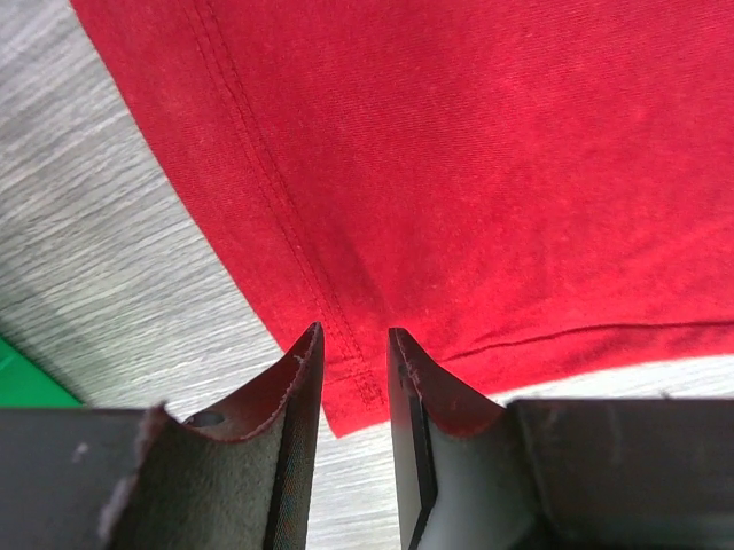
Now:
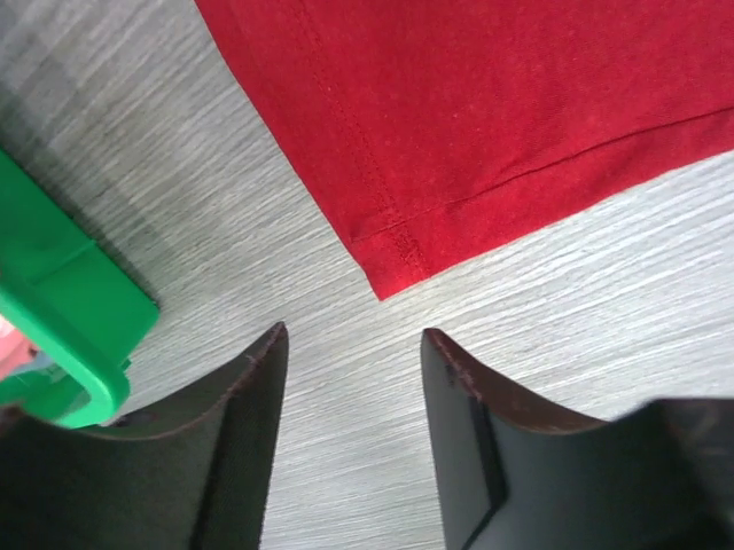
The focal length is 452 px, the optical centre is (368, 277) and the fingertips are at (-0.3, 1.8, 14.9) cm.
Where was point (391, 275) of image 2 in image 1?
[351, 417]
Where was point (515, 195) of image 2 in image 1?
[487, 362]
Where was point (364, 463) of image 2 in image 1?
out of view
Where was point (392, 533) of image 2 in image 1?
out of view
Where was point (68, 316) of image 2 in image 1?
out of view
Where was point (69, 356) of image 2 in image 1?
out of view
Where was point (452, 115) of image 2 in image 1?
[431, 285]
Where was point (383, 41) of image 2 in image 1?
[363, 211]
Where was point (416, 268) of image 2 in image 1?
[378, 413]
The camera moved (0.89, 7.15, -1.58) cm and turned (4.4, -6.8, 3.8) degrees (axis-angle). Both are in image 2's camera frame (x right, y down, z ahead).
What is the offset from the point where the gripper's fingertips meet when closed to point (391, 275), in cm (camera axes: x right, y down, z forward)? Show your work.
Match in image 1: (351, 417)
Lens distortion: small
Corrected for the turn = (351, 417) rotated by (-4.4, 6.8, -3.8) degrees = (416, 456)
Shift in y = 456 - 275 = 181 px
Pixels from centre = 456 - 277 = 179 px
Depth = (focal length * move down - pixels from centre * move ahead) / shift = (452 * 7.15 - 179 * (-1.58)) / 181 = (3231.8 - (-282.82)) / 181 = 3514.62 / 181 = 19.4 cm
Right of the camera = (x - centre x) * depth / focal length = (391 - 368) * 19.4 / 452 = 1.0 cm
Down from the camera = (y - centre y) * depth / focal length = (275 - 277) * 19.4 / 452 = -0.1 cm
From the fingertips = (right, down, depth) - fingertips = (1.0, -0.1, 19.4) - (-0.3, 1.8, 14.9) = (1.3, -1.9, 4.5) cm
Would the fingertips close on that exact spot? no
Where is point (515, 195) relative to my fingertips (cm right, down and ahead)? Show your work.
Match in image 1: (487, 362)
Lens distortion: small
Corrected for the turn = (487, 362) rotated by (-4.4, 6.8, -3.8) degrees = (556, 392)
Shift in y = 392 - 195 = 197 px
Pixels from centre = 392 - 277 = 115 px
Depth = (focal length * move down - pixels from centre * move ahead) / shift = (452 * 7.15 - 115 * (-1.58)) / 197 = (3231.8 - (-181.7)) / 197 = 3413.5 / 197 = 17.3 cm
Right of the camera = (x - centre x) * depth / focal length = (515 - 368) * 17.3 / 452 = 5.6 cm
Down from the camera = (y - centre y) * depth / focal length = (195 - 277) * 17.3 / 452 = -3.1 cm
From the fingertips = (right, down, depth) - fingertips = (5.6, -3.1, 17.3) - (-0.3, 1.8, 14.9) = (5.9, -4.9, 2.4) cm
Would the fingertips close on that exact spot? no
